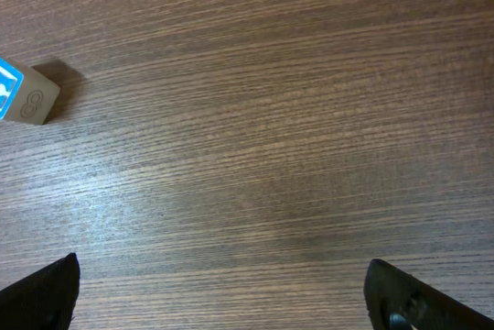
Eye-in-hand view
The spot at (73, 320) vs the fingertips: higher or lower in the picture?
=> lower
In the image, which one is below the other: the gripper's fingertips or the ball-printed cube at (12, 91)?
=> the gripper's fingertips
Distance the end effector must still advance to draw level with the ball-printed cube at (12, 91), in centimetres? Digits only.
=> 10.2
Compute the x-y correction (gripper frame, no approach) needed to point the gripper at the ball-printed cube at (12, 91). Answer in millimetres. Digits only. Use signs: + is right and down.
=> -124, -38
